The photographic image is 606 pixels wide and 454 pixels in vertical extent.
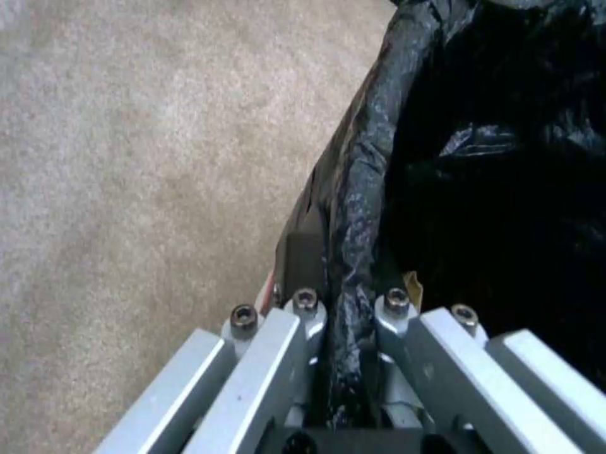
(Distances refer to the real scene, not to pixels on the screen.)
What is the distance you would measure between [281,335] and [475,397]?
4.5cm

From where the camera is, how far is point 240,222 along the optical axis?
1.389 feet

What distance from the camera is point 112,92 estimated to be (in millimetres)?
412

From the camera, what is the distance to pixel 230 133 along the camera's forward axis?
0.477 meters

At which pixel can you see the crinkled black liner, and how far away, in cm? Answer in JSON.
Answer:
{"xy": [360, 189], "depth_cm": 10.4}

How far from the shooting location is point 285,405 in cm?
8.0

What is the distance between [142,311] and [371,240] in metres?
0.306

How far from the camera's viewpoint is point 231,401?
64mm

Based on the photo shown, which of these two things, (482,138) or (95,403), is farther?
(95,403)

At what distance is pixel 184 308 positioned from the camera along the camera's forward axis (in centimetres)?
34.8

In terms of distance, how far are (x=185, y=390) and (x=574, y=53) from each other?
0.671 ft

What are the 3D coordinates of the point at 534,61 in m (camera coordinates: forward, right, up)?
(0.161, 0.121, 0.065)

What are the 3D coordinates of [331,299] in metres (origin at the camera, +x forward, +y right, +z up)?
(0.095, 0.009, -0.017)

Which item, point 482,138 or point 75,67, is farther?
point 75,67

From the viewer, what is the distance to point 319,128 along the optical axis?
1.890 ft

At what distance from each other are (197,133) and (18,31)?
0.757ft

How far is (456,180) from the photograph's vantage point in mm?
202

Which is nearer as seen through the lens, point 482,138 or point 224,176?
point 482,138
